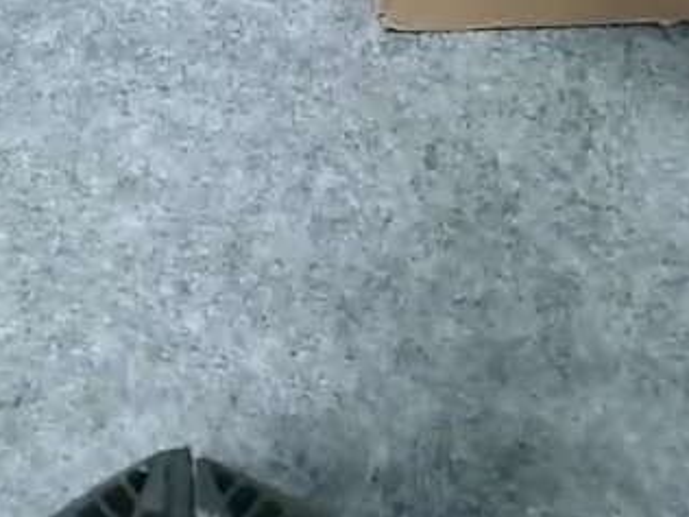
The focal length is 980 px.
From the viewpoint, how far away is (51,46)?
204mm

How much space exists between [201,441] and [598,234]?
0.092m

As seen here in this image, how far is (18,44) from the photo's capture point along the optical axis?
203mm

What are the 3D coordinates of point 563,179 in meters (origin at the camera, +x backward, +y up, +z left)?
(-0.211, 0.016, -0.045)

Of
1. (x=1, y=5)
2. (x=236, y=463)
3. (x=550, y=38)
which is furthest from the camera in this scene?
(x=550, y=38)

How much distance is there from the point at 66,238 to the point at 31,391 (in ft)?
0.102

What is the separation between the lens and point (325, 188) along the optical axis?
0.200m

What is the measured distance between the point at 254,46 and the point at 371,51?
26mm

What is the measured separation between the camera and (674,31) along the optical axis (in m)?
0.236

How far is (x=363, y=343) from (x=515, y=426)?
0.032 meters

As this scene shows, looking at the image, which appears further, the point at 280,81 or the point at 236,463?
the point at 280,81

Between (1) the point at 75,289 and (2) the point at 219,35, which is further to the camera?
(2) the point at 219,35

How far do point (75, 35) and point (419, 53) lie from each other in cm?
7.4

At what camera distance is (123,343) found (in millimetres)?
178

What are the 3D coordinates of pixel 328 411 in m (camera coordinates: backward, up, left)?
(-0.179, -0.028, 0.003)

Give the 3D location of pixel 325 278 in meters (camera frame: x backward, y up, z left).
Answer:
(-0.191, -0.004, 0.004)

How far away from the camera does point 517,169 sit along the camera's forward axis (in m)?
0.211

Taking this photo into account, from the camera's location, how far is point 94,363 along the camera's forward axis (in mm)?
175

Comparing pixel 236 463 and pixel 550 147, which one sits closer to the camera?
pixel 236 463

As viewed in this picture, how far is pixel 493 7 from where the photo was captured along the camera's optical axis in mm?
220

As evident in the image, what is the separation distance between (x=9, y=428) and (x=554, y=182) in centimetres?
12.0

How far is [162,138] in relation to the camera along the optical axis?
0.652 ft

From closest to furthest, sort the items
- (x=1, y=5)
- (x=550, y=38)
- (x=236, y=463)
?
(x=236, y=463), (x=1, y=5), (x=550, y=38)
